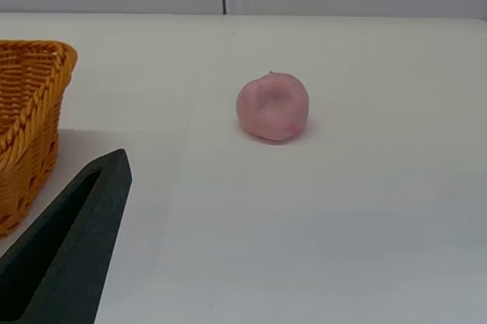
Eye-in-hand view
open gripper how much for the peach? About 68 millimeters across.
